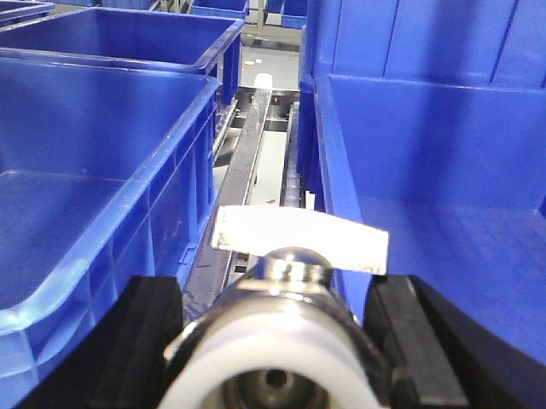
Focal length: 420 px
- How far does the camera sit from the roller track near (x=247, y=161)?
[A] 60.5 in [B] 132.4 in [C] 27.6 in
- [C] 27.6 in
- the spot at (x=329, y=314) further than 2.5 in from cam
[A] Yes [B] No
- [A] Yes
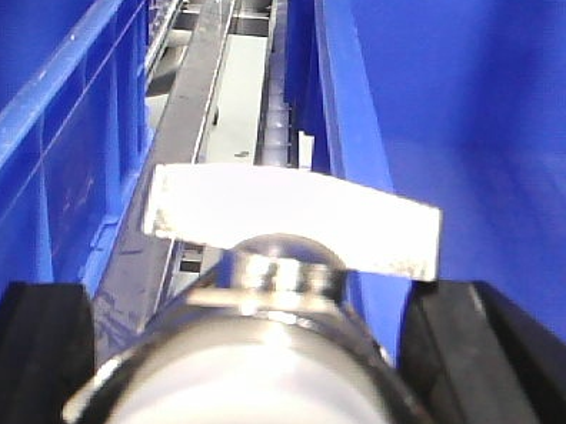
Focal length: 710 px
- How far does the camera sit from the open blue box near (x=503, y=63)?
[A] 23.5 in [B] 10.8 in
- [A] 23.5 in
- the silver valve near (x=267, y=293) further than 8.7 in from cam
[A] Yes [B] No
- [B] No
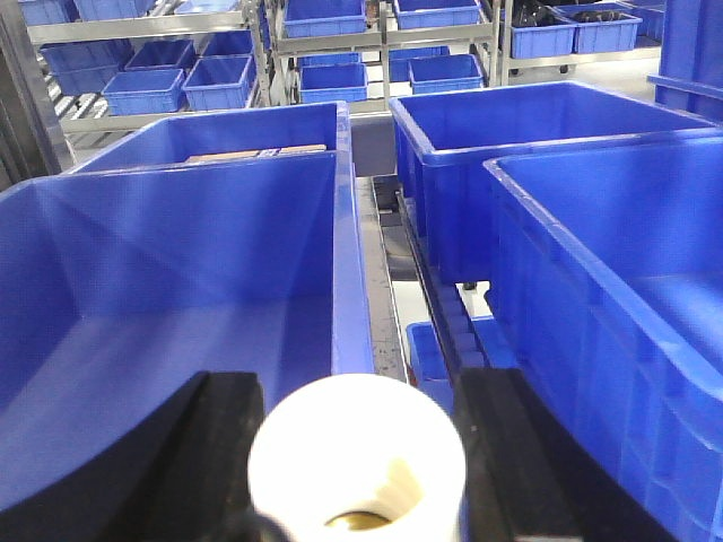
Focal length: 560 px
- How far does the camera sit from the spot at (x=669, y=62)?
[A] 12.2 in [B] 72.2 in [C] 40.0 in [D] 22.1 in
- [C] 40.0 in
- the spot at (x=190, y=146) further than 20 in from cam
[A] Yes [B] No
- [A] Yes
